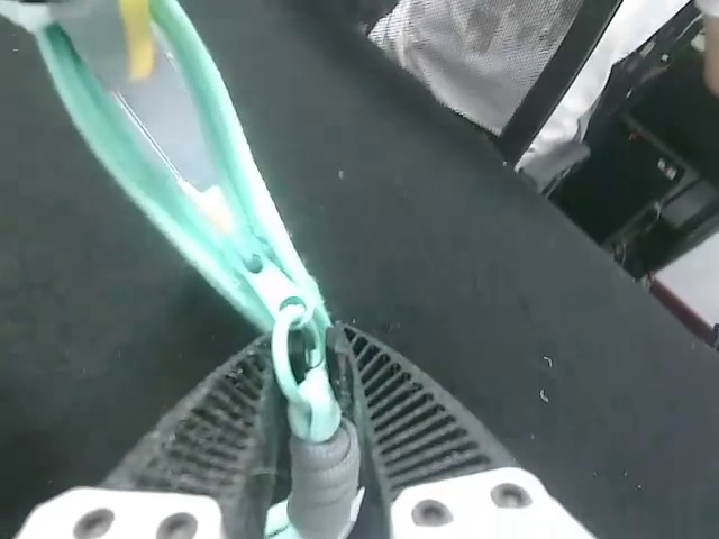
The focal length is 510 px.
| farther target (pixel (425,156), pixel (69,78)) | pixel (425,156) |
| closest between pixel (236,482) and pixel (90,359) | pixel (236,482) |
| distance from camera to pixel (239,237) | 14.2 centimetres |
